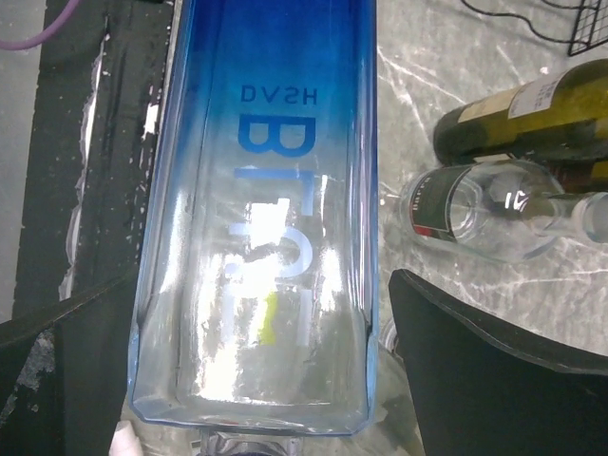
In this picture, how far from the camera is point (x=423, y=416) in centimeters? 11.8 centimetres
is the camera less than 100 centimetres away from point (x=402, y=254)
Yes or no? yes
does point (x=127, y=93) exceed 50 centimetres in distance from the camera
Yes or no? no
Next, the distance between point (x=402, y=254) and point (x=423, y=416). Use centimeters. 38.2 centimetres
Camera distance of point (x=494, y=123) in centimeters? 37.9 centimetres
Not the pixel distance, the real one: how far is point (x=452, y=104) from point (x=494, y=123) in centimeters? 12.0 centimetres
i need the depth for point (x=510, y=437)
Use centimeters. 7.2 centimetres
